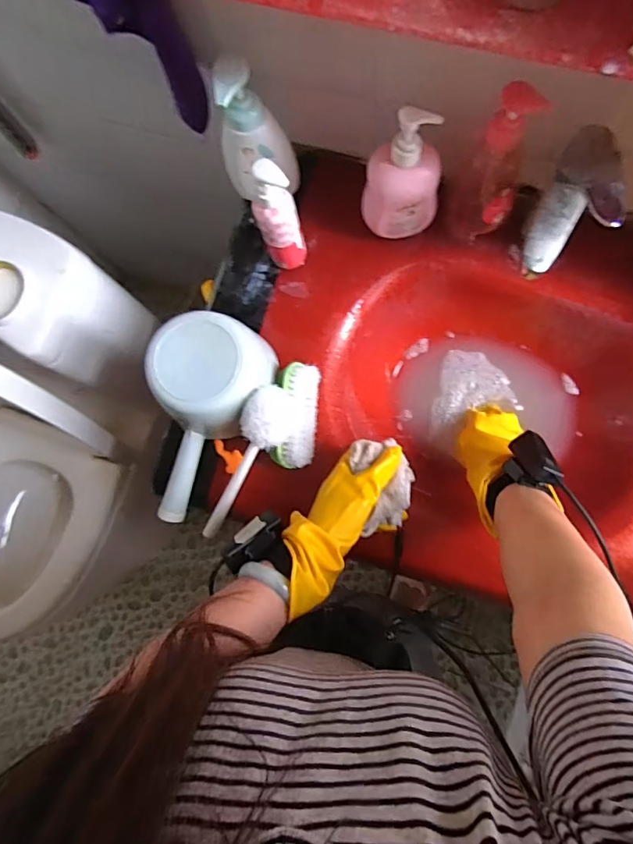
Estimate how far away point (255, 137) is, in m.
0.534
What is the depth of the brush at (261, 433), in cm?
57.8
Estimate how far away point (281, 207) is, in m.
0.542
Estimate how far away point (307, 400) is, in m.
0.567
